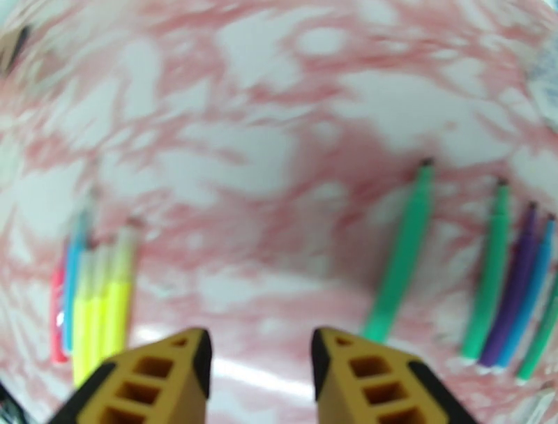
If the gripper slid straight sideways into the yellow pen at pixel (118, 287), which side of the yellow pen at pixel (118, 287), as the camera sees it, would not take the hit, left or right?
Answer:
Left.
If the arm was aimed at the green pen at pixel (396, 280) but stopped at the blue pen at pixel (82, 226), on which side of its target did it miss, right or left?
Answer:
Left.
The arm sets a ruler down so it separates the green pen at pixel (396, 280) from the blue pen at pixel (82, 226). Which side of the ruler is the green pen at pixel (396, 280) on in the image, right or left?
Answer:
Right.
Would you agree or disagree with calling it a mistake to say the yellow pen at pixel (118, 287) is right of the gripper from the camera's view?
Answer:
Agree.
